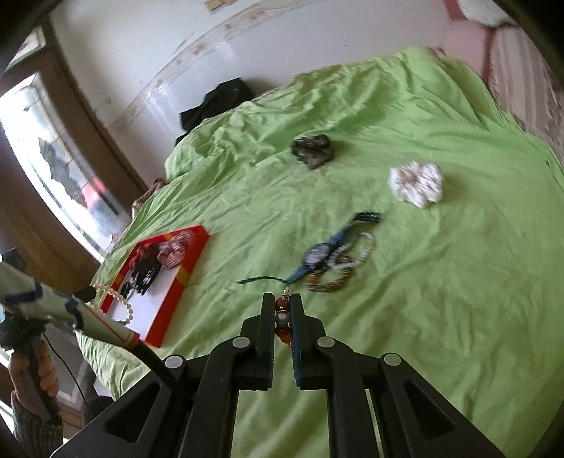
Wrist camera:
> What depth would a depth sensor at the camera report for the bed at x=441, y=282? A rough figure will do. Tell me briefly.
Approximately 18 centimetres.
> From this vantage point, how far off is the red beads at x=282, y=329? A rough figure will do. Tell me briefly.
Looks like 11 centimetres.
> From where this photo was taken, how far away is the point at x=312, y=284? A rough figure will do. Tell me briefly.
About 25 centimetres from the camera.
> What's the z-distance of the point at x=328, y=153 from the camera? A rough figure will do. Tell me briefly.
43 centimetres from the camera.
> Report the depth value at the point at x=310, y=344. A rough figure will do. Answer in a sentence.
It's 8 centimetres away.
> Please report the distance between the lens and the point at x=124, y=204. A rough figure will do. Answer in a sentence.
That's 109 centimetres.
> Which one is more distant from the lens: the point at x=243, y=227 or the point at x=138, y=237? Answer in a sentence.
The point at x=138, y=237 is further.
